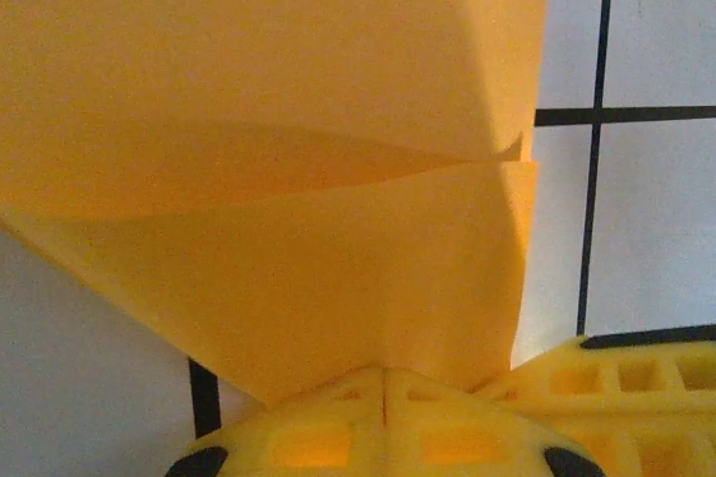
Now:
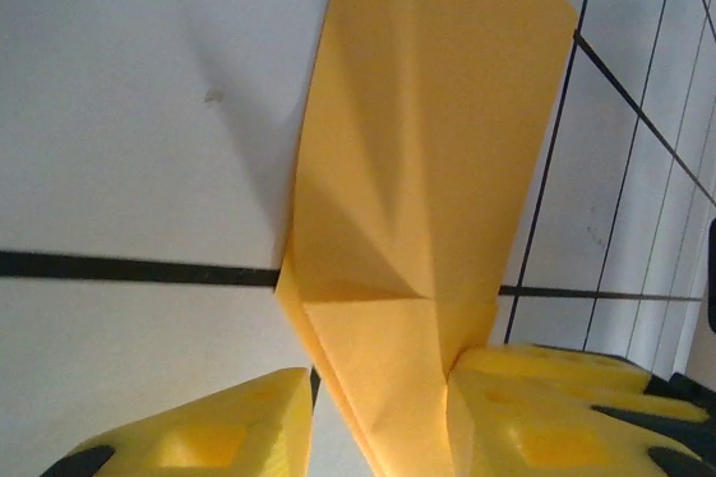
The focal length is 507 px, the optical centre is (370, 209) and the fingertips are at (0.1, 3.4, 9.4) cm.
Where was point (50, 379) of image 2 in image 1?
out of view
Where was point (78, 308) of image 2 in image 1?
out of view
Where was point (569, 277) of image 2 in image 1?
[691, 86]
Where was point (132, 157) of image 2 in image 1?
out of view
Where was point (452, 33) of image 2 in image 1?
out of view
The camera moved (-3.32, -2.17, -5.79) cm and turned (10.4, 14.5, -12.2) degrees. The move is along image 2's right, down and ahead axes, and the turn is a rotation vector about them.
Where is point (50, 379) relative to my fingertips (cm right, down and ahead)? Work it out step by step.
Same point in image 1: out of view, so can't triangulate
Depth by eye ≈ 7.5 cm
Right of the camera = (x - centre x) · depth / focal length = (50 - 370) · 7.5 / 507 = -4.7 cm
Down from the camera = (y - centre y) · depth / focal length = (379 - 209) · 7.5 / 507 = 2.5 cm
From the fingertips = (right, down, depth) - fingertips = (-4.7, 2.5, 7.5) - (0.1, 3.4, 9.4) = (-4.8, -0.9, -1.9) cm
Between the fingers? maybe
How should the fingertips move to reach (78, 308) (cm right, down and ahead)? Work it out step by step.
Same point in image 1: out of view, so can't triangulate
Depth by eye ≈ 7.7 cm
Right of the camera = (x - centre x) · depth / focal length = (78 - 370) · 7.7 / 507 = -4.4 cm
Down from the camera = (y - centre y) · depth / focal length = (308 - 209) · 7.7 / 507 = 1.5 cm
From the fingertips = (right, down, depth) - fingertips = (-4.4, 1.5, 7.7) - (0.1, 3.4, 9.4) = (-4.5, -1.9, -1.7) cm
Between the fingers? no
